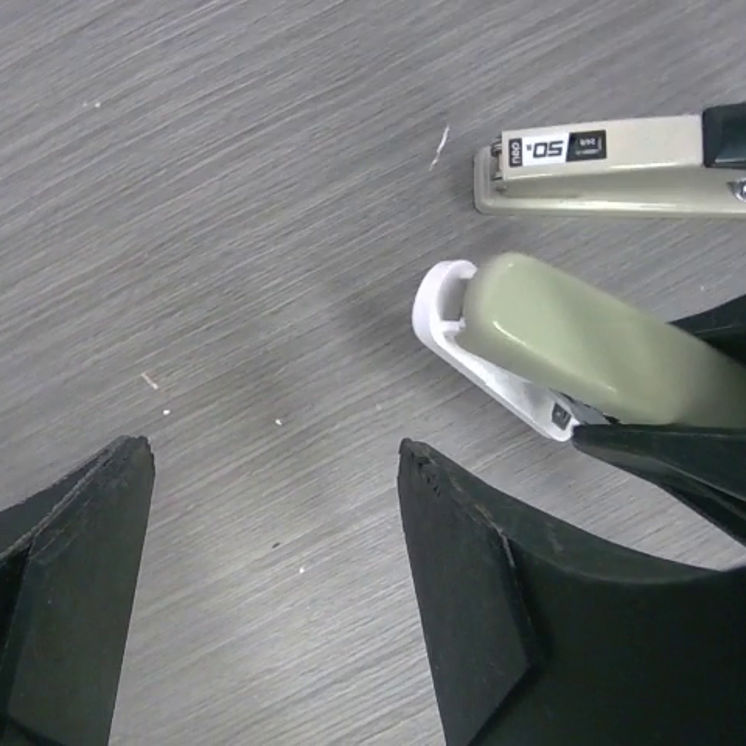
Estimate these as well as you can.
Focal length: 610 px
> Fingertips: closer than 30 centimetres to the stapler at (x=711, y=162)? Reply YES or NO.
YES
